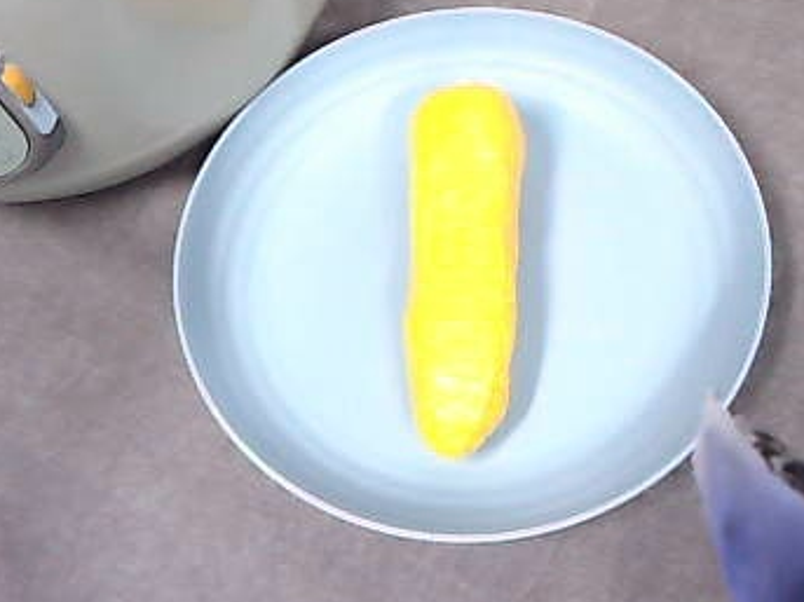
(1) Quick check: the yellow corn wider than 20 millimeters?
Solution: Yes.
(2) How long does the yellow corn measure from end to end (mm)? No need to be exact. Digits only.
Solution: 127
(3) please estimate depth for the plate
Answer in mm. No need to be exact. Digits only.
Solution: 363
